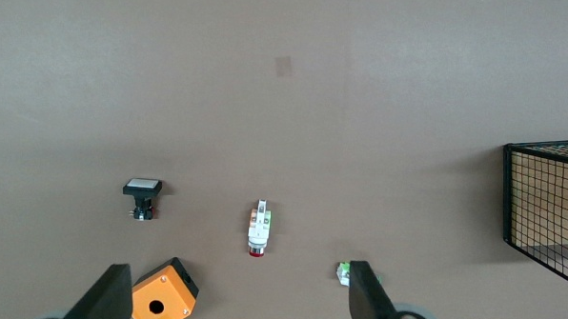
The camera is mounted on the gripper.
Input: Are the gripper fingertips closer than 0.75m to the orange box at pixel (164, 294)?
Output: Yep.
